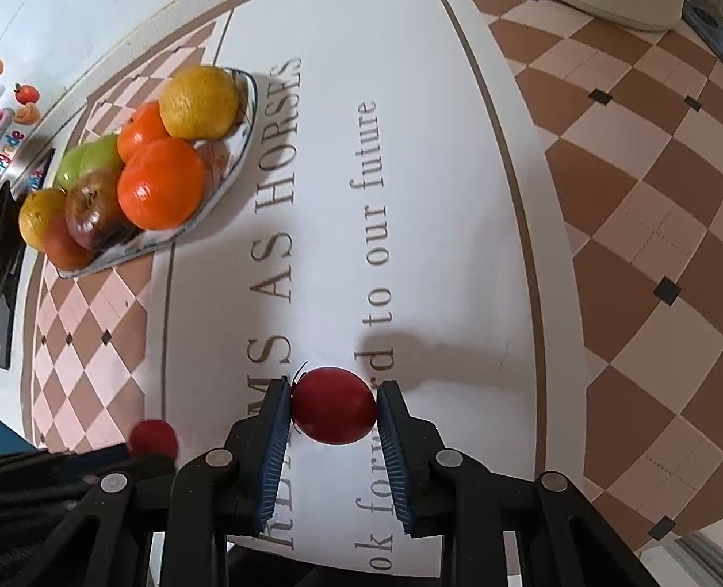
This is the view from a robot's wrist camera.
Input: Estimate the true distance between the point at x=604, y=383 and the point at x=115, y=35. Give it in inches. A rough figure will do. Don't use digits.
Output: twenty-six inches
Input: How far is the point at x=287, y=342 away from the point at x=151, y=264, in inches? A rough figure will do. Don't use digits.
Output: five inches
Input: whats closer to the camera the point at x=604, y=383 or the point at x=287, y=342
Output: the point at x=604, y=383
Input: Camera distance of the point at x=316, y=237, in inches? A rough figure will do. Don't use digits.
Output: eight inches
